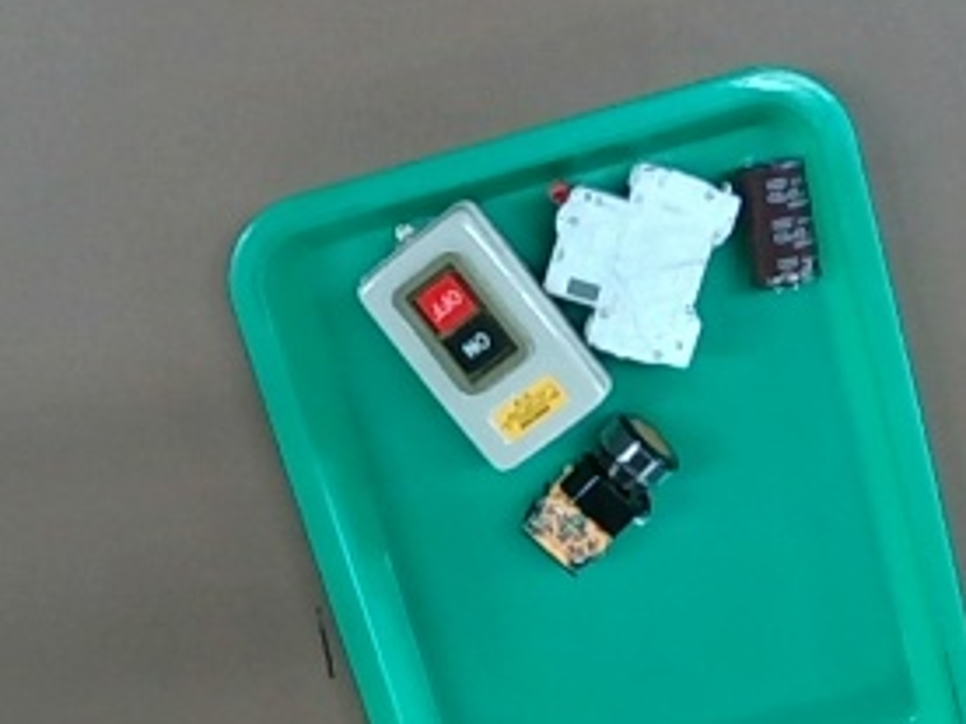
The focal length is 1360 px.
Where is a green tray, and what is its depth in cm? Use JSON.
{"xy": [754, 676], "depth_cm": 62.2}
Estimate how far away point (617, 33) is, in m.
0.567
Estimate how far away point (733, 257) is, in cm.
57.9
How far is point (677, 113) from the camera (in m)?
0.553
